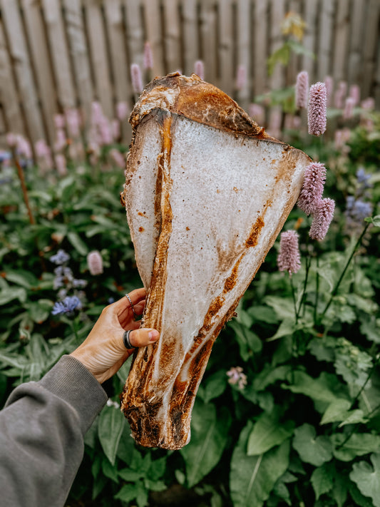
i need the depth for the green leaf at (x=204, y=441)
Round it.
31in
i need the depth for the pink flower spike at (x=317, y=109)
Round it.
22in
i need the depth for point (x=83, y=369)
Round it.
22in
